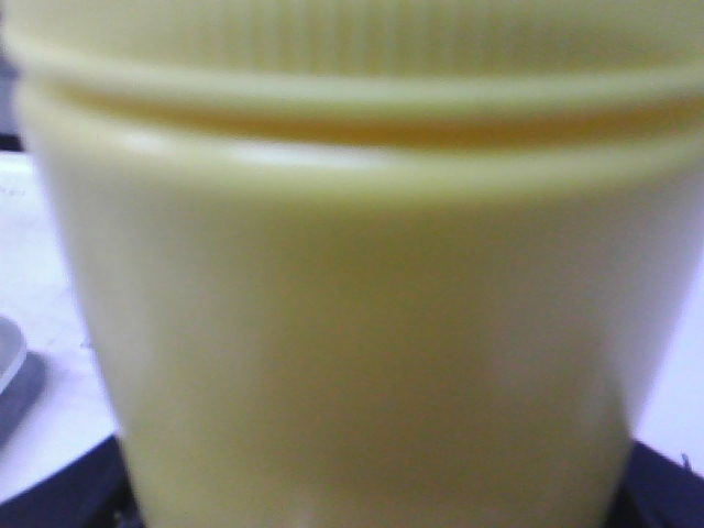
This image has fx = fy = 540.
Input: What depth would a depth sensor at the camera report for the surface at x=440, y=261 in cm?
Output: 12.4 cm
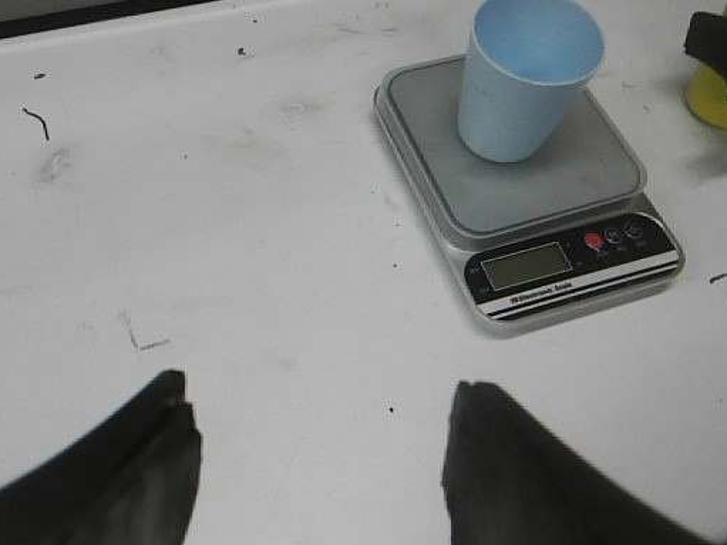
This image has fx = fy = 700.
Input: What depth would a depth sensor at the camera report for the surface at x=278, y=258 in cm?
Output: 44.2 cm
